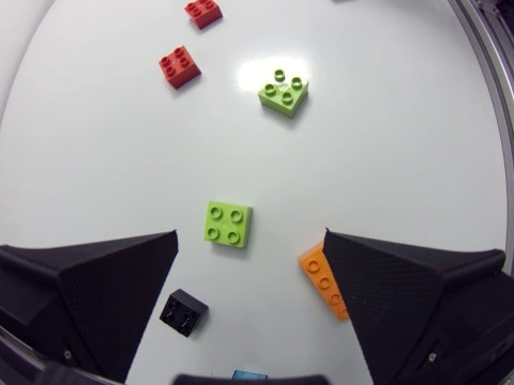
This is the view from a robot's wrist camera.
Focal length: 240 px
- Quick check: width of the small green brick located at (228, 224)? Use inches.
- Approx. 1.3 in.
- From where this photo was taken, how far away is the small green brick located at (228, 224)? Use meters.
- Approx. 0.179 m.
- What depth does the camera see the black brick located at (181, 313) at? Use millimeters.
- Approx. 175 mm.
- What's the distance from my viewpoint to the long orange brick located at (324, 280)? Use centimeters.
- Approx. 15.9 cm.
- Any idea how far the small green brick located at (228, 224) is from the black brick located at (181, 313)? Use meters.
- Approx. 0.091 m.
